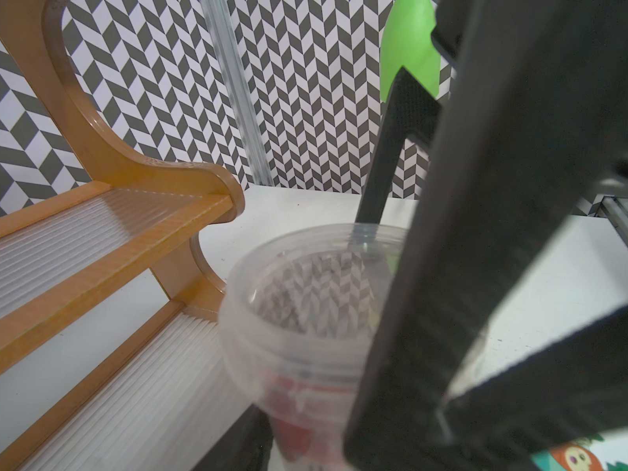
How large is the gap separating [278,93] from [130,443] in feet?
1.814

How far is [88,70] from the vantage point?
1.324 ft

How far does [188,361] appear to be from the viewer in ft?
0.925

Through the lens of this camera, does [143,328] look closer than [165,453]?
No

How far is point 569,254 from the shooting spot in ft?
1.023

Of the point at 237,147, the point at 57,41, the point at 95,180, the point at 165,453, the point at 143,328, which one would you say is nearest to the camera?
the point at 57,41

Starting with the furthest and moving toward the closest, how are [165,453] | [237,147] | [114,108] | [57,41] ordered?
[237,147]
[114,108]
[165,453]
[57,41]

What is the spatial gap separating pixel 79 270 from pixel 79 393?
0.190m

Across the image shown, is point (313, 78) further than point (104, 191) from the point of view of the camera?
Yes

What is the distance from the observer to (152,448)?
0.222 m

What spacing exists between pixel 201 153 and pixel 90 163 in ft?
1.097

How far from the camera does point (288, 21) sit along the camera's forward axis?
0.487 metres

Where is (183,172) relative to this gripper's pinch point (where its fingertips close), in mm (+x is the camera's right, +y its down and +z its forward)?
(-106, -98, 117)

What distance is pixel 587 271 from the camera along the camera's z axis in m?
0.283

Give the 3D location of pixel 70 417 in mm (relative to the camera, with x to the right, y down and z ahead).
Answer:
(-214, 151, 254)

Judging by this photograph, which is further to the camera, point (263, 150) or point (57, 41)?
point (263, 150)

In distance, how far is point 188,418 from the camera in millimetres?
236

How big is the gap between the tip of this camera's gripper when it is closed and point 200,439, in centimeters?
19.4

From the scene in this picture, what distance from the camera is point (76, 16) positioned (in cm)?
38.6

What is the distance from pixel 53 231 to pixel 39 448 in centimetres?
18.4

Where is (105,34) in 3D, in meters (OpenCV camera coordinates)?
(-0.278, -0.254, 0.410)

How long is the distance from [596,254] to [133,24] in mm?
713

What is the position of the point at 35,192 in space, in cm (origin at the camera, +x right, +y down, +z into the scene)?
(-33.9, -4.8, 37.4)

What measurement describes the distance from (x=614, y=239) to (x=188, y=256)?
1.776 feet

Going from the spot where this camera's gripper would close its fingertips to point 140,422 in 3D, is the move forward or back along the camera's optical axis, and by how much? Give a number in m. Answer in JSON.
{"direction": "forward", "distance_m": 0.149}

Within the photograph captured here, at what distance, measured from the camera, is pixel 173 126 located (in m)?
0.503

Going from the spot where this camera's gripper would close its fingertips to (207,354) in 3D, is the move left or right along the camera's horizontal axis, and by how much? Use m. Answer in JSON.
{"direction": "left", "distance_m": 0.121}
